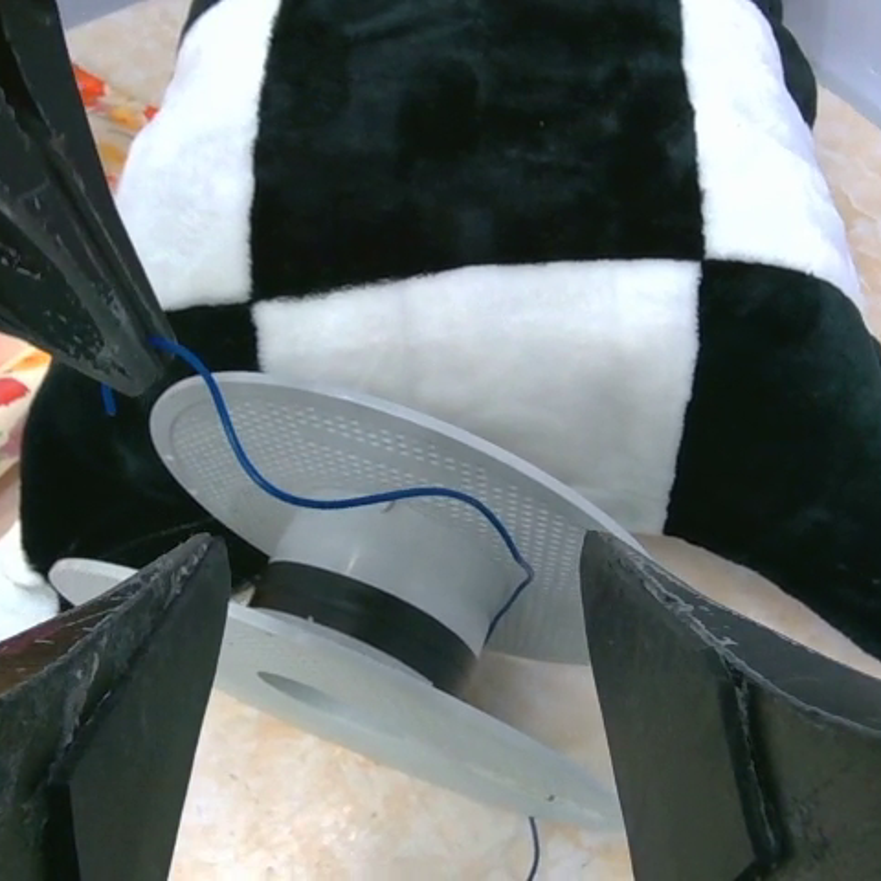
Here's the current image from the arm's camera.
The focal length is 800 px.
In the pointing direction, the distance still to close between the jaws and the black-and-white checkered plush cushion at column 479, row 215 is 157 millimetres.
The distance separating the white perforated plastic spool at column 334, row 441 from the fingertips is 90 millimetres.
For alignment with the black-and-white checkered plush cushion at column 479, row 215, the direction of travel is right.
